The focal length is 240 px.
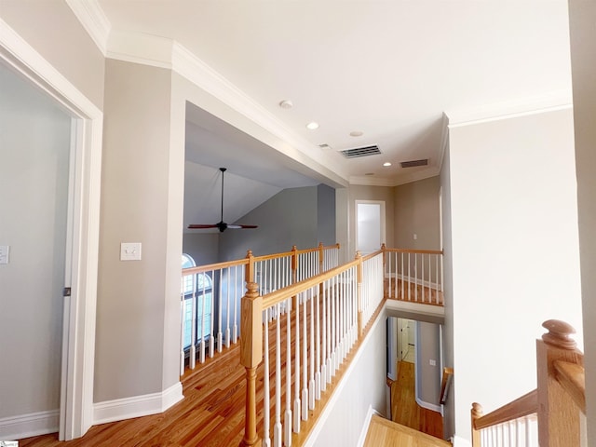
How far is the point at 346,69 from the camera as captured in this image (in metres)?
2.04

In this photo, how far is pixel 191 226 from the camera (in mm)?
4594

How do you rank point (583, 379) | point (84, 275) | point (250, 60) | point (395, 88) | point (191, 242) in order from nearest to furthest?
point (583, 379)
point (84, 275)
point (250, 60)
point (395, 88)
point (191, 242)

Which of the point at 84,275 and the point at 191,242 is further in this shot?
the point at 191,242

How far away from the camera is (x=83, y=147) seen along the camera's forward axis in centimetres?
145

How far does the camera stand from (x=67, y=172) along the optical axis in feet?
5.00

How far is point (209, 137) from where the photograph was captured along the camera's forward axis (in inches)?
132

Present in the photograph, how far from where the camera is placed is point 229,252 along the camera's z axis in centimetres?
778

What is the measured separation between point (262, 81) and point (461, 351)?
346 cm

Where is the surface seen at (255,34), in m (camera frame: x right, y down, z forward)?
(-0.30, -1.33, 1.69)

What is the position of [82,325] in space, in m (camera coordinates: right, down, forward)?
(-1.28, 0.61, 1.43)

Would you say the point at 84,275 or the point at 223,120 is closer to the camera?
the point at 84,275

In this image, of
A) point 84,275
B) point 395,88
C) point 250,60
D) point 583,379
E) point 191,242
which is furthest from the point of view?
point 191,242

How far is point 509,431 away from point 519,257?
6.11 ft

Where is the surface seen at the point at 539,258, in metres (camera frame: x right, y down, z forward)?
(2.39, 0.35, 2.38)

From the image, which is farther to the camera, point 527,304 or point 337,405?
point 527,304

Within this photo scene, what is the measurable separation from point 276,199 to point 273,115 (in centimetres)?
418

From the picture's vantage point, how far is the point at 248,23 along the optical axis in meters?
1.60

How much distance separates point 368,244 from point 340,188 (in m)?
2.48

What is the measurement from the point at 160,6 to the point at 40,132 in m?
1.09

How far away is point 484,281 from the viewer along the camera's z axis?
101 inches

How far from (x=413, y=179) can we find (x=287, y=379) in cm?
536

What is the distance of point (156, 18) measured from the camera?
61.7 inches
